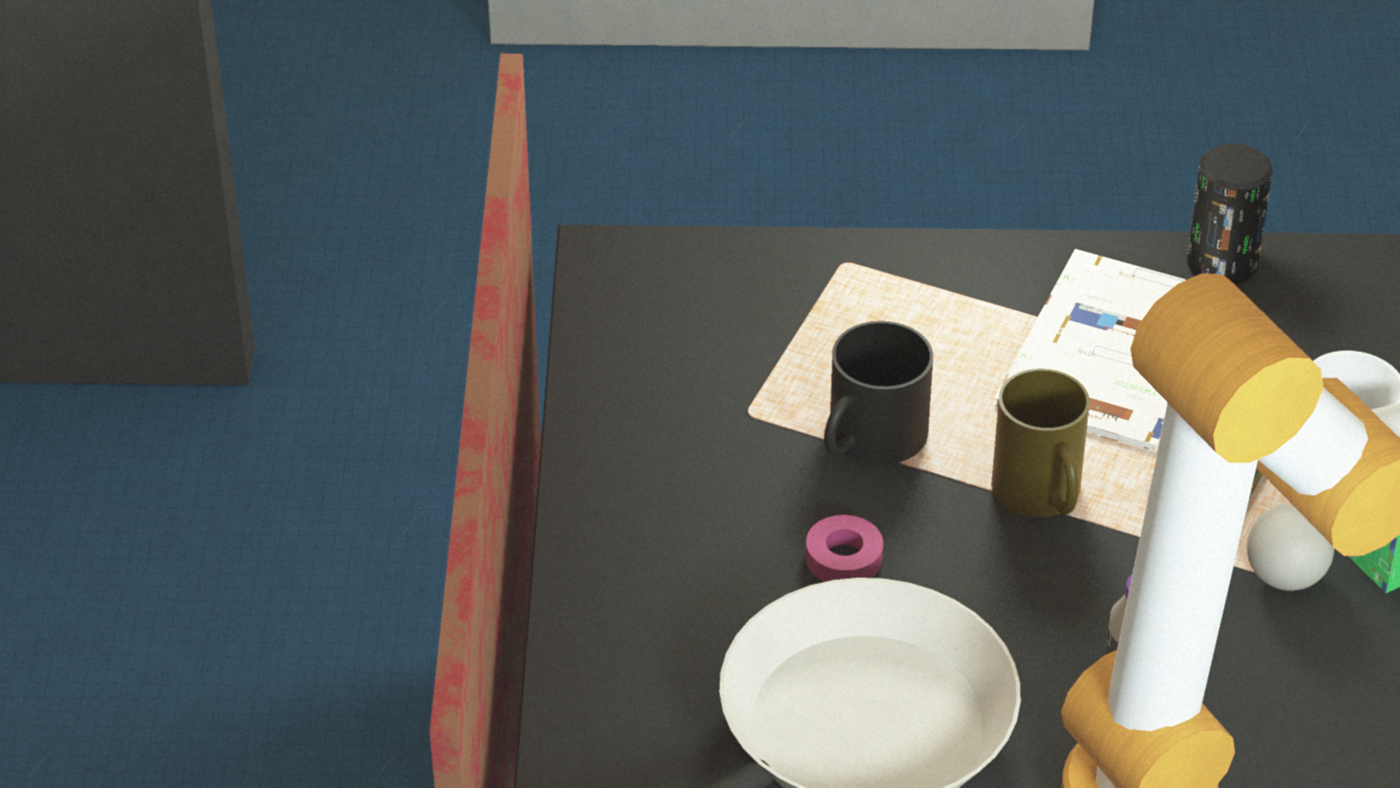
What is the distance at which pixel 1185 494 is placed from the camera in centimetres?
229.9

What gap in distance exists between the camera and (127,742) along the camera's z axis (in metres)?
3.42

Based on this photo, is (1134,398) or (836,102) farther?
(836,102)

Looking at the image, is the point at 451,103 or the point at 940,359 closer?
the point at 940,359

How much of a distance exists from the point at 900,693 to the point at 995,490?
247mm

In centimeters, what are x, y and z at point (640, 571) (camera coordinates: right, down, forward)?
(-5.0, 15.0, 275.5)

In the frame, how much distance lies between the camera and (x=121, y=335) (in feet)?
12.36

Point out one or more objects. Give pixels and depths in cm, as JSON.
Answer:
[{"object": "can", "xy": [1229, 212], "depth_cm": 295.7}]

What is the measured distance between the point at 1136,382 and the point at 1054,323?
4.08 inches

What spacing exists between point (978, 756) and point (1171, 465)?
1.304ft

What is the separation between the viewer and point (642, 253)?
3.06 m

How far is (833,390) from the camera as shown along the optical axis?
2.83 metres

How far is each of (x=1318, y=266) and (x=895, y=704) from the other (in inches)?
27.10

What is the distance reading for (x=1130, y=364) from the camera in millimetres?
2927

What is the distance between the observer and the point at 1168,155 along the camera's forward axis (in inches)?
162.71

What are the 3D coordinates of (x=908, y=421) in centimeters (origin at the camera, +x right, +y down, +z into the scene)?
(18.0, 2.4, 281.9)

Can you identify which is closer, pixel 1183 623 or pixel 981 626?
pixel 1183 623

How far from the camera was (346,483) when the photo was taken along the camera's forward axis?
12.148 ft
